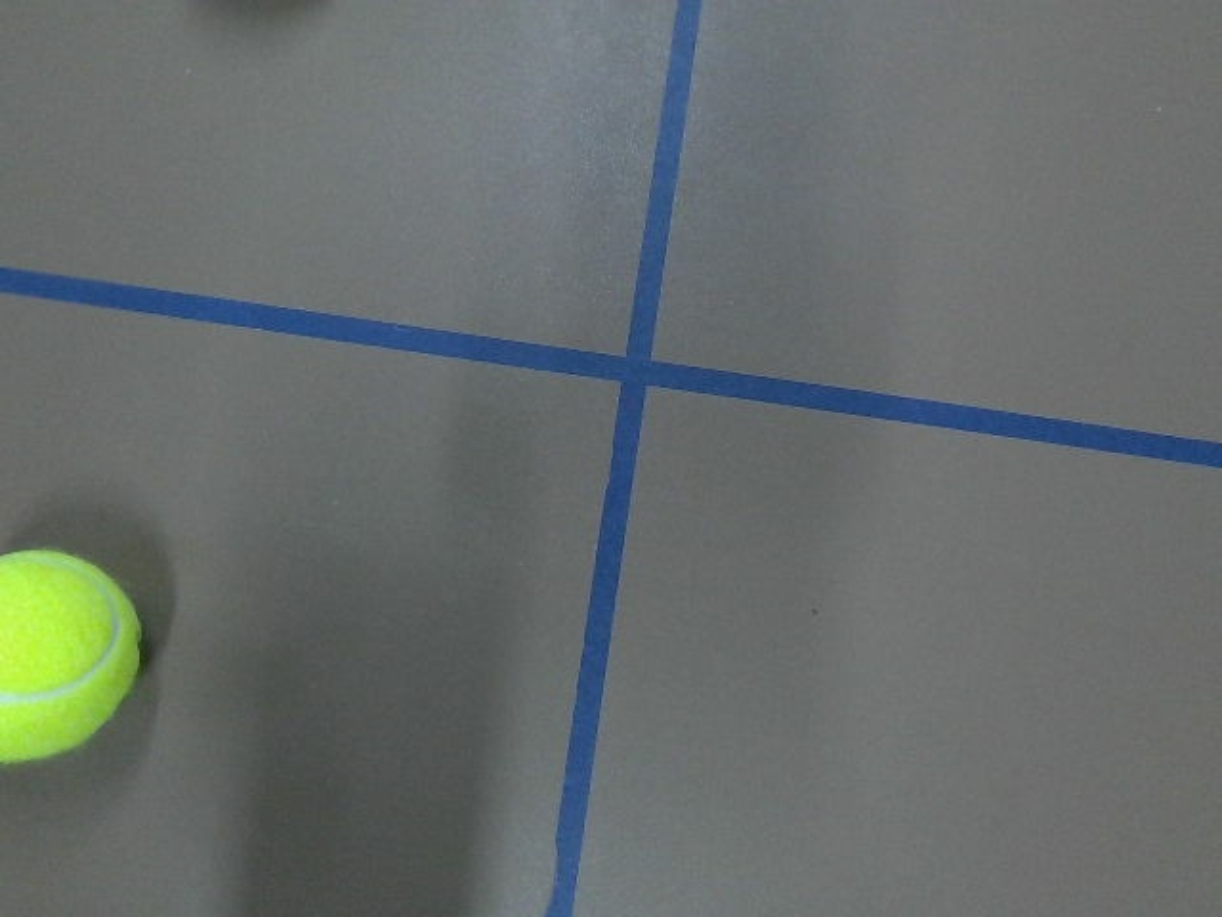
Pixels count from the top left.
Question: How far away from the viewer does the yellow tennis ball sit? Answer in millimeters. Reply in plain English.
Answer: In this image, the depth of the yellow tennis ball is roughly 281 millimeters.

